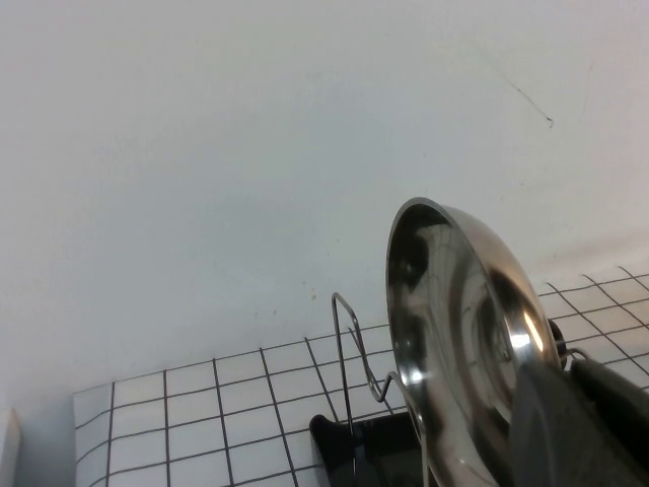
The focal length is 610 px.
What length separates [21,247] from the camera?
518mm

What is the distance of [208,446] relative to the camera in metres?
0.524

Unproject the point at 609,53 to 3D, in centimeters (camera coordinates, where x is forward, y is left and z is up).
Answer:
(59.5, -27.9, 19.1)

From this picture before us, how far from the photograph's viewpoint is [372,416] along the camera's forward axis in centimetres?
54.9

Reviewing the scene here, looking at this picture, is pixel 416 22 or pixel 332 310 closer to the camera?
pixel 416 22

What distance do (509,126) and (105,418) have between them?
47.2 centimetres

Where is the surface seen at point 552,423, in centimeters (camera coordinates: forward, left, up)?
(8.7, -3.3, -2.4)

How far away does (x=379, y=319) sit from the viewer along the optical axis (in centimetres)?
67.0

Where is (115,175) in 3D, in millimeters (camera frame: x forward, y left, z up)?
(512, 171, 64)

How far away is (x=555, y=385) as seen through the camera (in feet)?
0.323

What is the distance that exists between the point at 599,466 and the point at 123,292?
536 mm

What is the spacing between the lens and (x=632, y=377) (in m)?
0.567

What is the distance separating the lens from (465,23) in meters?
0.539

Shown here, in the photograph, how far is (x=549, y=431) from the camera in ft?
0.283

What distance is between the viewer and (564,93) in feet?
1.976

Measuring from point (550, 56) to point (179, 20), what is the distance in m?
0.339

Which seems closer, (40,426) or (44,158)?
(44,158)

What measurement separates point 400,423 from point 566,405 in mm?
449

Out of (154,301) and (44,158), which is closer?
(44,158)

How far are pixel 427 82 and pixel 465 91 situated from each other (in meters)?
0.042

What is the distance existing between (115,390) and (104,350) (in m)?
0.041
